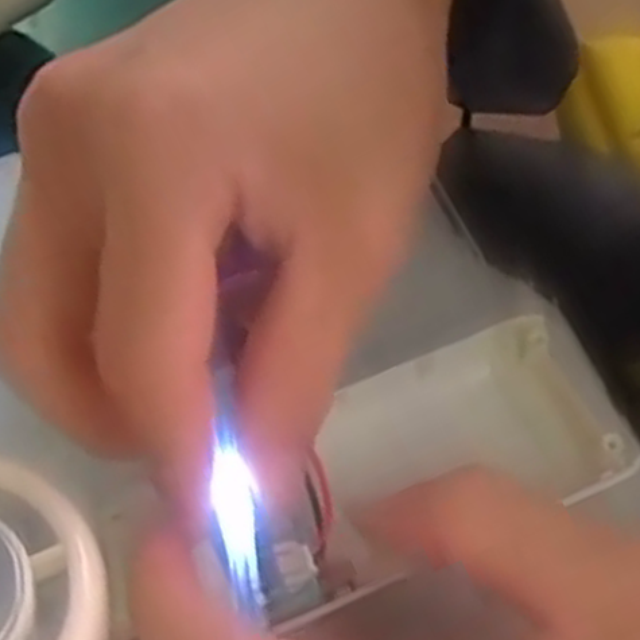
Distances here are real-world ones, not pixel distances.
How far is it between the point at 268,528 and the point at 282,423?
0.020 metres

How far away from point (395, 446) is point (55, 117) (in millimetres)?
104

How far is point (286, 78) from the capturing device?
0.613 feet

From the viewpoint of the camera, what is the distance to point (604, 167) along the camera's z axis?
1.180ft

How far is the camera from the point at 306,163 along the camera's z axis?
18.8 centimetres

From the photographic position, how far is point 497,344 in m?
0.243

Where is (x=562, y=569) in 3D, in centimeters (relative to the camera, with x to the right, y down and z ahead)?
(4.0, 4.2, 18.1)

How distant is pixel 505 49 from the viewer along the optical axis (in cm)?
27.5

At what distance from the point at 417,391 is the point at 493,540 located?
5.8 cm

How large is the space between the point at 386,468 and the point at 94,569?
80mm

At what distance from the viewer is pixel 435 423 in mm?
241

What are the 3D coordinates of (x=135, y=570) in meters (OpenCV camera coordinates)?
(-0.033, 0.045, 0.190)

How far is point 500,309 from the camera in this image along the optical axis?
26.6 centimetres

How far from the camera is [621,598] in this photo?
0.174m

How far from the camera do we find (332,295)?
0.653 feet

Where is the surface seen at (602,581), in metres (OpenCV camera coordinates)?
(0.046, 0.043, 0.178)

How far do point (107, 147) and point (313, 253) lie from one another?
4.2 cm
